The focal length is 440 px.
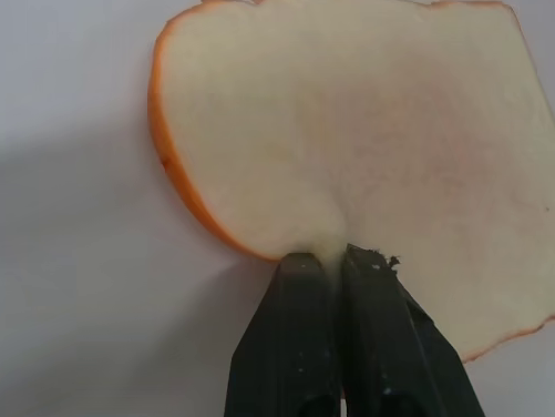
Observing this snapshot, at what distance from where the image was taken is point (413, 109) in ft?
0.397

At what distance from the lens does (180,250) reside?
0.315 feet

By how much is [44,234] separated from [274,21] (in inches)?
2.86

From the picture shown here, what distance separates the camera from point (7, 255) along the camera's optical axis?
9.1cm

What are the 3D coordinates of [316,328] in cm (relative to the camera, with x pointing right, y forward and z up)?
(0.6, 6.7, -1.9)

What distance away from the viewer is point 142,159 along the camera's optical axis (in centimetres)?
9.8

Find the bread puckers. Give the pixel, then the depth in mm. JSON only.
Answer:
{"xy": [335, 253], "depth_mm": 96}

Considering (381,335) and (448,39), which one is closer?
(381,335)

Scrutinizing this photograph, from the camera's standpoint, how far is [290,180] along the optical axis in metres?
0.098

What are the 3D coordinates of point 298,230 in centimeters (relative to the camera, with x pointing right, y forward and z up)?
(0.5, 9.6, -0.5)

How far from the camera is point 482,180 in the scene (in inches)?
4.92

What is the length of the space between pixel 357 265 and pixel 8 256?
0.234 ft

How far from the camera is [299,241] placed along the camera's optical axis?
95mm

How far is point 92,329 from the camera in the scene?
0.300 ft

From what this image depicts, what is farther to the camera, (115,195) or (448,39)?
(448,39)

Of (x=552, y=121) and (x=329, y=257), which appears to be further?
(x=552, y=121)

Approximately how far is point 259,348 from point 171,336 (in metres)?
0.036
